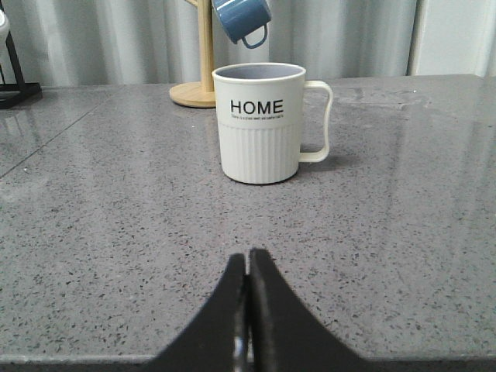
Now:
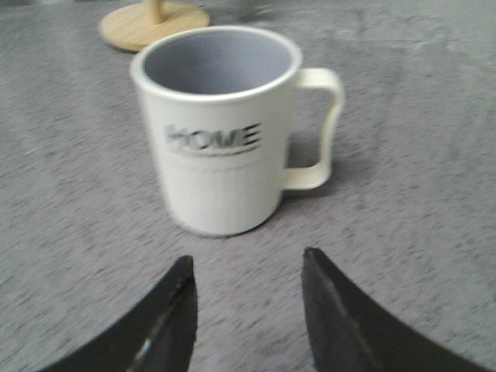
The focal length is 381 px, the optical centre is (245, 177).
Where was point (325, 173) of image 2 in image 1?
[326, 152]
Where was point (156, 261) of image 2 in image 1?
[216, 194]
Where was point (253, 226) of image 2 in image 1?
[279, 180]
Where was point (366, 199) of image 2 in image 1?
[356, 172]
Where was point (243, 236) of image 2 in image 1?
[272, 185]
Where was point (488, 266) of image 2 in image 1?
[436, 199]
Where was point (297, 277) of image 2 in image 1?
[310, 201]
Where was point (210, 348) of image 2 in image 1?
[253, 225]
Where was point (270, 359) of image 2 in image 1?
[291, 229]
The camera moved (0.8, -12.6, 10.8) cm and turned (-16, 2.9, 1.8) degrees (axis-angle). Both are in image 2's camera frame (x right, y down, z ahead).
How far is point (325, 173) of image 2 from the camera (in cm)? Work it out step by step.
Same point in image 1: (326, 152)
Lens distortion: small
Without the rotation = (326, 152) rotated by (16, -2.9, -1.8) degrees = (308, 39)
Parallax in y = 39 - 173 = -134 px
Pixels from centre = 39 - 177 = -138 px
Depth = (focal length * move down - pixels from centre * move ahead) / parallax = (381 * (-12.6) - (-138) * 10.8) / (-134) = (-4800.6 - (-1490.4)) / (-134) = -3310.2 / (-134) = 24.7 cm
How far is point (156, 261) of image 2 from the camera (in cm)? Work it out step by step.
Same point in image 1: (216, 194)
Lens distortion: small
Without the rotation = (216, 194) rotated by (16, -2.9, -1.8) degrees = (194, 87)
Parallax in y = 87 - 261 = -174 px
Pixels from centre = 87 - 177 = -90 px
Depth = (focal length * move down - pixels from centre * move ahead) / parallax = (381 * (-12.6) - (-90) * 10.8) / (-174) = (-4800.6 - (-972)) / (-174) = -3828.6 / (-174) = 22.0 cm
